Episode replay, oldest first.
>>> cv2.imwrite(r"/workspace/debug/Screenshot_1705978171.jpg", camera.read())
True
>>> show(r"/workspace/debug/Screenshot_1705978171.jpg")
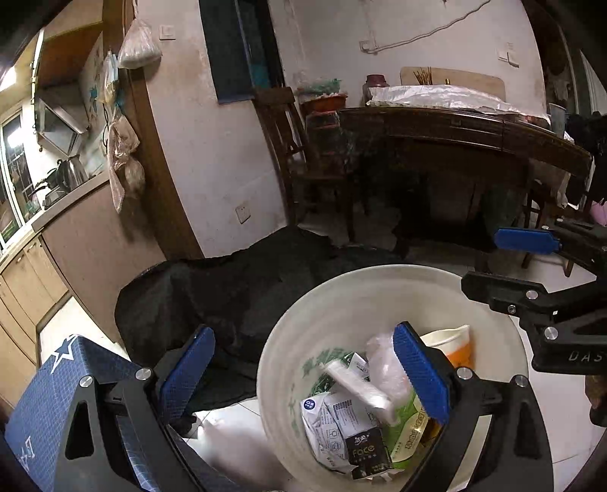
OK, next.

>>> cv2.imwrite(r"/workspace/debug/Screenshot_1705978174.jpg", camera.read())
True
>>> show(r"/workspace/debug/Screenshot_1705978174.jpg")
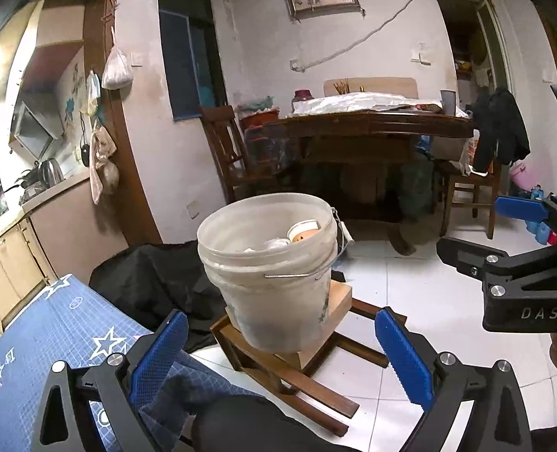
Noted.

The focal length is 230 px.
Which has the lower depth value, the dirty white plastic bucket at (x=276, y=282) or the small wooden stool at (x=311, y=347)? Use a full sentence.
Weighing the dirty white plastic bucket at (x=276, y=282) against the small wooden stool at (x=311, y=347) for camera distance, the nearer is the dirty white plastic bucket.
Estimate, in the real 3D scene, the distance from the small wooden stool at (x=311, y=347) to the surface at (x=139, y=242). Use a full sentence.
The small wooden stool at (x=311, y=347) and the surface at (x=139, y=242) sit about 1136 millimetres from each other.
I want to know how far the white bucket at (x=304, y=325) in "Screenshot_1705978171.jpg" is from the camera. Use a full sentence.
In camera coordinates, the white bucket at (x=304, y=325) in "Screenshot_1705978171.jpg" has a depth of 243 millimetres.
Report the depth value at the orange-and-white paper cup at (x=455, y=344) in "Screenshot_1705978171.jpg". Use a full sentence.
The orange-and-white paper cup at (x=455, y=344) in "Screenshot_1705978171.jpg" sits 203 millimetres from the camera.
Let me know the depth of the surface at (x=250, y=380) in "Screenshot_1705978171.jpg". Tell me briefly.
The surface at (x=250, y=380) in "Screenshot_1705978171.jpg" sits 704 millimetres from the camera.
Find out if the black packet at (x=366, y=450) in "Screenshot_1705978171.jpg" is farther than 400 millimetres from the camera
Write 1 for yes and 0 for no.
0
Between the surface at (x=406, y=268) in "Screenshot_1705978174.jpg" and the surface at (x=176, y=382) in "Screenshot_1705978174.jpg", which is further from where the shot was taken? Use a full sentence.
Between the surface at (x=176, y=382) in "Screenshot_1705978174.jpg" and the surface at (x=406, y=268) in "Screenshot_1705978174.jpg", the object deeper in the scene is the surface at (x=406, y=268) in "Screenshot_1705978174.jpg".
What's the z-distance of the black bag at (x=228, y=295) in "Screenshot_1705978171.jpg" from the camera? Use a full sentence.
The black bag at (x=228, y=295) in "Screenshot_1705978171.jpg" appears at a camera distance of 810 millimetres.
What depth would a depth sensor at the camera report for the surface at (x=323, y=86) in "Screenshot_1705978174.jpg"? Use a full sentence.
From where the picture was taken, the surface at (x=323, y=86) in "Screenshot_1705978174.jpg" is about 1646 millimetres away.
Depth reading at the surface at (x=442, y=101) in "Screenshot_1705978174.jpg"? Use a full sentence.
From the lens, the surface at (x=442, y=101) in "Screenshot_1705978174.jpg" is about 809 millimetres away.
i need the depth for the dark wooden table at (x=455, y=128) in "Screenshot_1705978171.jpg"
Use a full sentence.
The distance between the camera and the dark wooden table at (x=455, y=128) in "Screenshot_1705978171.jpg" comes out to 389 millimetres.
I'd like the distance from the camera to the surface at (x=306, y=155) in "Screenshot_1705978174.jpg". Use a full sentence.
From the lens, the surface at (x=306, y=155) in "Screenshot_1705978174.jpg" is about 962 millimetres away.
